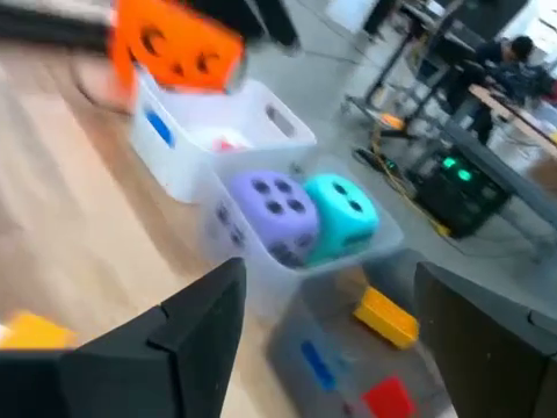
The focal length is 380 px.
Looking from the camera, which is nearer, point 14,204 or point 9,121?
point 14,204

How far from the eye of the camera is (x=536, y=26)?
336.7 centimetres

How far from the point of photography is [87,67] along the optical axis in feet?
1.696

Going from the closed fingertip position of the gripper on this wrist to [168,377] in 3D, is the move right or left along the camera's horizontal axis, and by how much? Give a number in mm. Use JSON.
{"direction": "left", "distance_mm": 33}

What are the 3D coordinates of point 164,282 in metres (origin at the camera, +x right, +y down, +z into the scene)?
(-0.099, 0.064, 0.333)

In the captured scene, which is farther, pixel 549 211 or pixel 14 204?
pixel 549 211

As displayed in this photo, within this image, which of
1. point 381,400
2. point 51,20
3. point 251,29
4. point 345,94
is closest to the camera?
point 251,29

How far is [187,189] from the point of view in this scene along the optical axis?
1.308 ft

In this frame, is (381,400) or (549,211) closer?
(381,400)

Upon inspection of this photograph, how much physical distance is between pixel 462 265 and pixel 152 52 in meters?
2.513

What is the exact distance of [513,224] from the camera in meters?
3.111

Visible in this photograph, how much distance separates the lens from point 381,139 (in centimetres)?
339.5

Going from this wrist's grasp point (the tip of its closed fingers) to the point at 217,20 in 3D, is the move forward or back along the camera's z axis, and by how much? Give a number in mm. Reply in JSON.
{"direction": "forward", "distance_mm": 84}

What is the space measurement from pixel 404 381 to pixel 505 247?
125.20 inches

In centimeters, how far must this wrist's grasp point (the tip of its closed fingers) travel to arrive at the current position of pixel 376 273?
33.6

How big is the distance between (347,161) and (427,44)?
3.823 feet

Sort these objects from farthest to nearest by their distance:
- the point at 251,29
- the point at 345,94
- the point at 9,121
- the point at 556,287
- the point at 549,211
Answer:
the point at 345,94 > the point at 556,287 > the point at 549,211 > the point at 9,121 > the point at 251,29

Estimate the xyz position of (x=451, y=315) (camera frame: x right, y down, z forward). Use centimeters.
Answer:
(3.9, 2.4, 8.3)

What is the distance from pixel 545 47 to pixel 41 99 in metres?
4.270

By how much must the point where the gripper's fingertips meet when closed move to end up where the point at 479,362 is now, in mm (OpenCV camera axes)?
(24, 11, -36)

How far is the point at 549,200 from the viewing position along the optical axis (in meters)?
2.565

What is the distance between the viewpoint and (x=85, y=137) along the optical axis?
1.376ft

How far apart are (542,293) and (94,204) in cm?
327.6

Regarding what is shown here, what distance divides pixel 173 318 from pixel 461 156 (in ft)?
9.535

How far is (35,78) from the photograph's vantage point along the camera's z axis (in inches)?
17.80

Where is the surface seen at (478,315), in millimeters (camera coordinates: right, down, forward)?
(40, 21, 73)

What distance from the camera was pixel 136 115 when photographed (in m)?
0.420
